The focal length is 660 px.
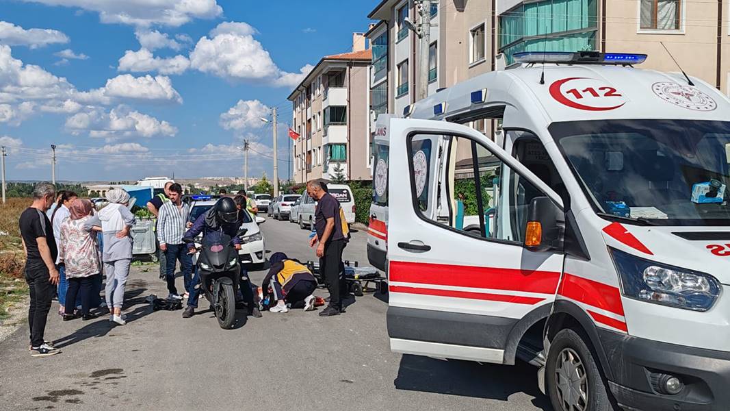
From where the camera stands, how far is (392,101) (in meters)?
38.8

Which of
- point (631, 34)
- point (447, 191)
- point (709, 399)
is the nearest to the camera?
point (709, 399)

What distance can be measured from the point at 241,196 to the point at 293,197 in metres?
28.2

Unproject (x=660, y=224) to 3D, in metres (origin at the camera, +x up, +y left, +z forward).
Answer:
(-0.12, -1.96, 4.39)

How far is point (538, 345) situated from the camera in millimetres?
5477

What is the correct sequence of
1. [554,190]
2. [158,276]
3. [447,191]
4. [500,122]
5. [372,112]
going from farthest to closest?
[372,112] → [158,276] → [447,191] → [500,122] → [554,190]

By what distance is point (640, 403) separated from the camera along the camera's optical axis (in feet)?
13.3

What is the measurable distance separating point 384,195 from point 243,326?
279 centimetres

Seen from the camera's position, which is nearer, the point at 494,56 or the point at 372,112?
the point at 494,56

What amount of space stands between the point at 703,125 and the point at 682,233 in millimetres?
1462

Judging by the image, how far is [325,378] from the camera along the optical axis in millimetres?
6305

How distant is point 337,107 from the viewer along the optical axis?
54.7 m

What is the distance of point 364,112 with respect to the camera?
53656mm

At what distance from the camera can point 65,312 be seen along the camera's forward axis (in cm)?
911

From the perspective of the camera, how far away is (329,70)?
2173 inches

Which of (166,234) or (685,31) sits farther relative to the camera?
(685,31)

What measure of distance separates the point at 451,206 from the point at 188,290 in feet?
15.6

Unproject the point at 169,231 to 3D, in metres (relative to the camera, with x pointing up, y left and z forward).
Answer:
(-0.38, 2.92, 9.90)

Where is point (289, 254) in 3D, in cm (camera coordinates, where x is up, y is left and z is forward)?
(-131, 204, 1778)

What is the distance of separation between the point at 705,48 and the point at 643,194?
770 inches

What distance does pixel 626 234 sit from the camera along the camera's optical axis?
424cm

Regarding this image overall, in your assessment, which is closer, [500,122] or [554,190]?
[554,190]

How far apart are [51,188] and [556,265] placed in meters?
5.64
